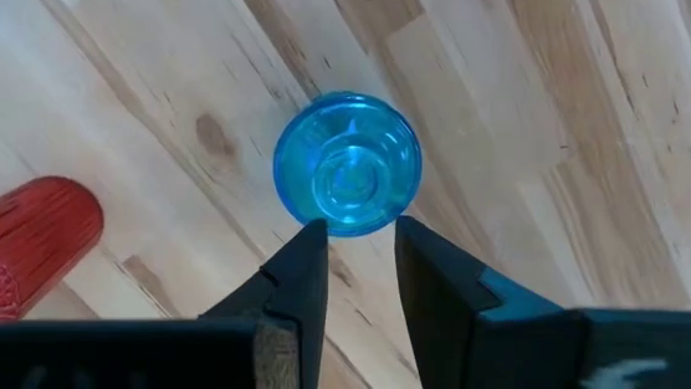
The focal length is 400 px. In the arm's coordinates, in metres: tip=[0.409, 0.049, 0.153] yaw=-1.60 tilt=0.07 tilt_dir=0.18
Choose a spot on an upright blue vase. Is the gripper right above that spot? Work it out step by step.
Upright blue vase: at (346, 180)
Going straight down, the gripper lands at: (351, 164)
Offset right in the image ~ -0.002 m
Offset up in the image ~ -0.007 m
Image right, in the arm's axes = (cos(yaw), sin(yaw)) = (cos(-1.60), sin(-1.60)) = (-0.029, -1.000)
Image up, in the arm's axes = (-sin(yaw), cos(yaw)) = (1.000, -0.029)
Move = offset right * image right + offset up * image up = -0.002 * (-0.029, -1.000) + (-0.007) * (1.000, -0.029) = (-0.007, 0.002) m
New position = tip + move = (0.409, 0.049) + (-0.007, 0.002) = (0.402, 0.051) m
Length of the move = sqrt((-0.007)**2 + 0.002**2) = 0.007 m
Lined up (within 0.02 m)? 0.007 < 0.02, so yes
